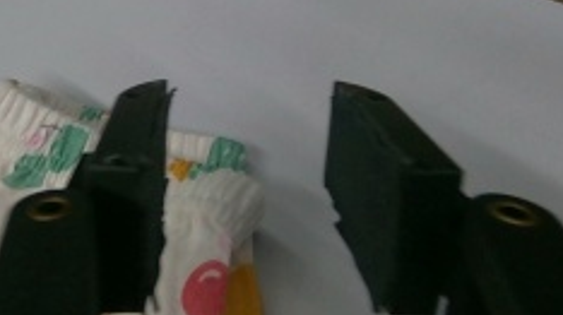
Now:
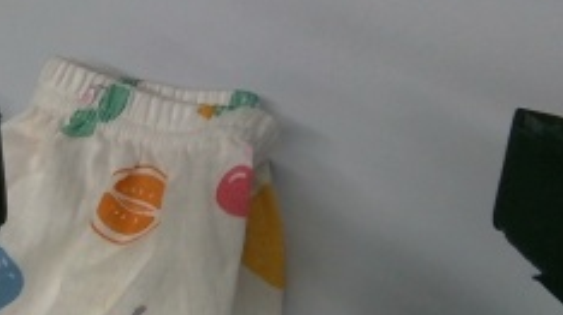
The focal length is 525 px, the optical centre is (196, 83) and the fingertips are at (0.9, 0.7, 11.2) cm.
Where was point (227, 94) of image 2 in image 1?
[206, 144]
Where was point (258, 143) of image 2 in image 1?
[238, 224]
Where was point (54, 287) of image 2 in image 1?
out of view
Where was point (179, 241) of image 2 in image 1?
out of view
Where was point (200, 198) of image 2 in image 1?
[163, 298]
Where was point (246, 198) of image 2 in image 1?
[219, 302]
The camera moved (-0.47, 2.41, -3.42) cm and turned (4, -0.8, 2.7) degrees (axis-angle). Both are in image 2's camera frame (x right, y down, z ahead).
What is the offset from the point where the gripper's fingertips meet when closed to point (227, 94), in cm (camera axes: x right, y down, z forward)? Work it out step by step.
In image 1: (206, 144)
Lens distortion: small
With the camera's turn undone = (206, 144) rotated by (-4, 0.8, -2.7) degrees = (217, 181)
Disparity in y = 181 - 94 = 87 px
Pixels from centre = 181 - 83 = 98 px
Depth = (focal length * move down - pixels from centre * move ahead) / disparity = (525 * 2.41 - 98 * (-3.42)) / 87 = (1265.25 - (-335.16)) / 87 = 1600.41 / 87 = 18.4 cm
Right of the camera = (x - centre x) * depth / focal length = (227 - 196) * 18.4 / 525 = 1.1 cm
Down from the camera = (y - centre y) * depth / focal length = (94 - 83) * 18.4 / 525 = 0.4 cm
From the fingertips = (right, down, depth) - fingertips = (1.1, 0.4, 18.4) - (0.9, 0.7, 11.2) = (0.2, -0.3, 7.2) cm
Would closing now pinch that exact spot? no
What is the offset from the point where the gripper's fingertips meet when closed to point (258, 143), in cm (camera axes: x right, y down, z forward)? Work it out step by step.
In image 1: (238, 224)
Lens distortion: small
With the camera's turn undone = (238, 224) rotated by (-4, 0.8, -2.7) degrees = (254, 262)
Disparity in y = 262 - 143 = 119 px
Pixels from centre = 262 - 83 = 179 px
Depth = (focal length * move down - pixels from centre * move ahead) / disparity = (525 * 2.41 - 179 * (-3.42)) / 119 = (1265.25 - (-612.18)) / 119 = 1877.43 / 119 = 15.8 cm
Right of the camera = (x - centre x) * depth / focal length = (258 - 196) * 15.8 / 525 = 1.9 cm
Down from the camera = (y - centre y) * depth / focal length = (143 - 83) * 15.8 / 525 = 1.8 cm
From the fingertips = (right, down, depth) - fingertips = (1.9, 1.8, 15.8) - (0.9, 0.7, 11.2) = (1.0, 1.1, 4.6) cm
Would closing now pinch that exact spot? no
